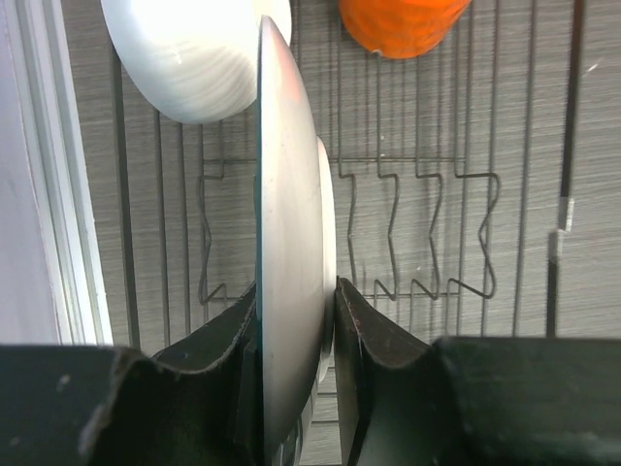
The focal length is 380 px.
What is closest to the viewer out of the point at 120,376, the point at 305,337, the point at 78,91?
the point at 120,376

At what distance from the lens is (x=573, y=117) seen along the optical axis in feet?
1.052

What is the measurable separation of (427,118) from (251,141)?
14.6 centimetres

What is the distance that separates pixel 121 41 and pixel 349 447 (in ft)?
0.669

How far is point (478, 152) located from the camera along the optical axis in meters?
0.320

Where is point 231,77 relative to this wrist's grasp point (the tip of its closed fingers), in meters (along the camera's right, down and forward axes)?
(-0.041, -0.105, 0.059)

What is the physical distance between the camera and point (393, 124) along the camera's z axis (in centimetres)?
31.3

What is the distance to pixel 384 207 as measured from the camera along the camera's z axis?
0.321 metres

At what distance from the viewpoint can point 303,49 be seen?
303 millimetres

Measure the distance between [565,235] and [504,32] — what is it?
18.0 cm

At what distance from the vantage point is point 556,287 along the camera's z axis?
1.107ft

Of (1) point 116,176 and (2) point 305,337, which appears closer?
(2) point 305,337

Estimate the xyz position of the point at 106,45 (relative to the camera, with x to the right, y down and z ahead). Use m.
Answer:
(-0.161, -0.149, 0.296)

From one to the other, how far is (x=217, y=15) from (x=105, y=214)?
197 millimetres

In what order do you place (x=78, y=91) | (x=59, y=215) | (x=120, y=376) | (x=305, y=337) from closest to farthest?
(x=120, y=376) → (x=305, y=337) → (x=78, y=91) → (x=59, y=215)

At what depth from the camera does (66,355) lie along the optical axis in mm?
33

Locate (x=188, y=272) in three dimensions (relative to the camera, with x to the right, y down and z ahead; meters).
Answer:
(-0.103, 0.031, 0.319)

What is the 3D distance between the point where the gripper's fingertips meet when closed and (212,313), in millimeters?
199

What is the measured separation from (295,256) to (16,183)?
0.323 meters

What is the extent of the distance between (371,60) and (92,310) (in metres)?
0.316

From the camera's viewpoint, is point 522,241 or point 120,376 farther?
point 522,241

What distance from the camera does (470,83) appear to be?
31.3 cm

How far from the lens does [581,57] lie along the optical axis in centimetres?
31.5

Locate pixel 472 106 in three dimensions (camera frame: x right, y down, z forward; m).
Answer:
(0.134, -0.107, 0.315)

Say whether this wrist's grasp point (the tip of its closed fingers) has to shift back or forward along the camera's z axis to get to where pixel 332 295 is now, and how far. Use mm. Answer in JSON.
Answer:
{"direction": "back", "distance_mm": 24}

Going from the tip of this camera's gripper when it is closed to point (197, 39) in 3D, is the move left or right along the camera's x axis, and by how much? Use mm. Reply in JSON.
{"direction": "left", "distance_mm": 53}

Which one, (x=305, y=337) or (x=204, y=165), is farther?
(x=204, y=165)
